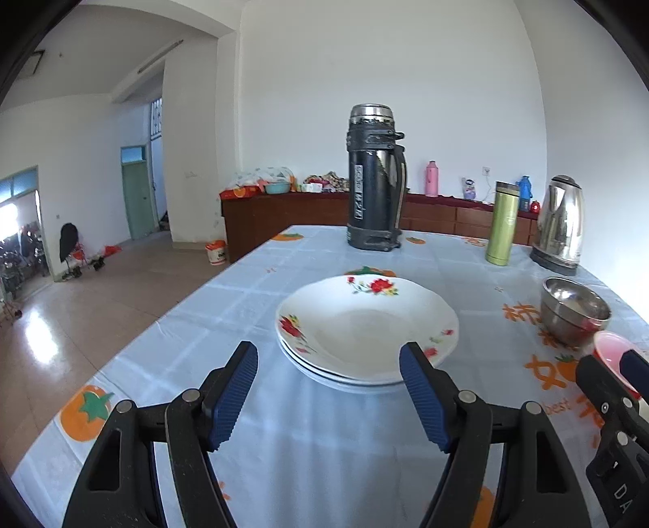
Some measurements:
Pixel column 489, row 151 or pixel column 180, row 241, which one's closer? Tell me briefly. Pixel column 489, row 151, I think.
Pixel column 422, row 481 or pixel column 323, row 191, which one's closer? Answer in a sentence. Pixel column 422, row 481 is closer to the camera.
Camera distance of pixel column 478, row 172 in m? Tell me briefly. About 2.02 metres from the camera.
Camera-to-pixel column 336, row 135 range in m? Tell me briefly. 2.31 metres.
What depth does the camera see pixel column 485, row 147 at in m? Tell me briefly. Close to 1.89 metres.
